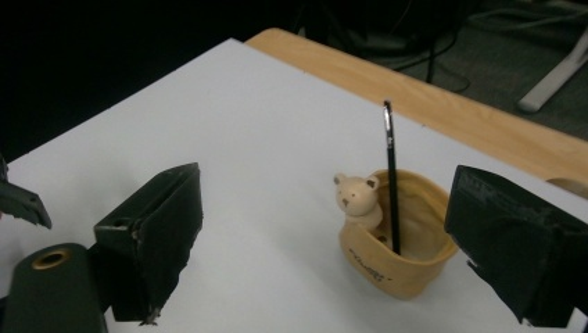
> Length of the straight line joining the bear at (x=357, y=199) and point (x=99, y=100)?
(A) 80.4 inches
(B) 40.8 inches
(B)
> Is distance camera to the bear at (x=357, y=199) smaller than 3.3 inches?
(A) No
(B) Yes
(A)
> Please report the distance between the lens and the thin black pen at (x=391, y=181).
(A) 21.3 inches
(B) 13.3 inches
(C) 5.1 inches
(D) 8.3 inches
(D)
